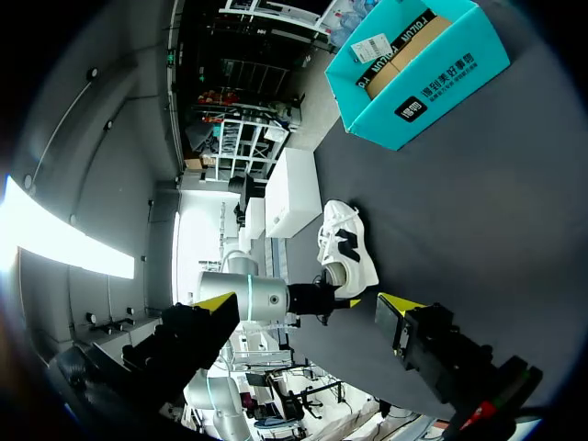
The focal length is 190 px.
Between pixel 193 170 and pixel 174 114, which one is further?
pixel 193 170

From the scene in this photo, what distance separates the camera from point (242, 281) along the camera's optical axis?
34.9 centimetres

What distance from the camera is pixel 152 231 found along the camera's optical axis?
3887 mm

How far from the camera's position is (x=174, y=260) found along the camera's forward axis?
3.977 m

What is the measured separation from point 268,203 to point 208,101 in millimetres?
2893

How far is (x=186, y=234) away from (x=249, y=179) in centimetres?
243.2

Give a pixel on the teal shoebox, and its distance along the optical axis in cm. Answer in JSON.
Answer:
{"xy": [413, 83], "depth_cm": 22.4}

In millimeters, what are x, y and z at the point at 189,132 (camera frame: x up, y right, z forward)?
(1702, -2156, 2736)

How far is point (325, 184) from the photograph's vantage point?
2.455 feet

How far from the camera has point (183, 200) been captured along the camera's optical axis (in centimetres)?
455.2

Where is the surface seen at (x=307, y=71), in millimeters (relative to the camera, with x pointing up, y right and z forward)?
(3217, -14, 3062)

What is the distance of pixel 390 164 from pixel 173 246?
16.954 feet

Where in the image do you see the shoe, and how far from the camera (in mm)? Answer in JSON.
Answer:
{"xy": [347, 243], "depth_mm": 481}

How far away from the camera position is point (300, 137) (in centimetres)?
313.3

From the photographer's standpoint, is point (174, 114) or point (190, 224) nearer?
point (174, 114)

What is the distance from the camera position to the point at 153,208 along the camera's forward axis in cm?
404.0

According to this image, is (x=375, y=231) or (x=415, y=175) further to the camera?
(x=375, y=231)

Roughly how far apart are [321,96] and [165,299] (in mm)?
5509

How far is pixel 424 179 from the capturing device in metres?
0.352
